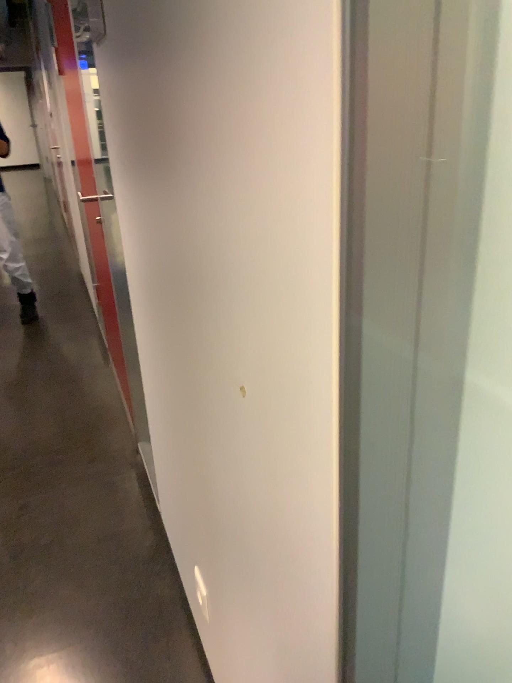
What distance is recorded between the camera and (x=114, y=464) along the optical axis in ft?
7.71

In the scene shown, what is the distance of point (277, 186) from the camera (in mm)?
443

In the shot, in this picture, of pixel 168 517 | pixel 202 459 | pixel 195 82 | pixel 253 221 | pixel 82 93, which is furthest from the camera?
pixel 82 93

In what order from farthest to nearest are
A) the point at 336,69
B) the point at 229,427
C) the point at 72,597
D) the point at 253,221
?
the point at 72,597
the point at 229,427
the point at 253,221
the point at 336,69

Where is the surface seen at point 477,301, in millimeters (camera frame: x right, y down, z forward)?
(163, -24, 417)

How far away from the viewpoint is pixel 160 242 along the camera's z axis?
0.98m

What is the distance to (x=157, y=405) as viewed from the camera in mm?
1337

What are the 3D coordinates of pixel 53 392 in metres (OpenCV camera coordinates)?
(-1.05, 0.30, 2.97)

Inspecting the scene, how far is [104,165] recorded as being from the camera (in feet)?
6.38

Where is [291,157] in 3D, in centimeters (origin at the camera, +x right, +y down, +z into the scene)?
(3, -13, 41)

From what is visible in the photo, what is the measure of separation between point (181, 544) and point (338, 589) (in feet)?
3.61

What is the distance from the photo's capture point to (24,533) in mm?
1988

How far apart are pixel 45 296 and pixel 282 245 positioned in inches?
169

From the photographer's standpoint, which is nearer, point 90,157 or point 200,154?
point 200,154

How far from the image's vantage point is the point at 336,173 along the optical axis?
350 millimetres

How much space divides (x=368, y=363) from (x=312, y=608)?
29cm

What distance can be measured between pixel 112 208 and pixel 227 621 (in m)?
1.55

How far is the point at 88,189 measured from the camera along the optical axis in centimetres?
200

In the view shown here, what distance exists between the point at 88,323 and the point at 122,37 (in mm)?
3042

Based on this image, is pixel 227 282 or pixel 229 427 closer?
pixel 227 282

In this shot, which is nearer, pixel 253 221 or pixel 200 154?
pixel 253 221

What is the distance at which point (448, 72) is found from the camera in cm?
35

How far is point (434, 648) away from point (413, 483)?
0.18 metres
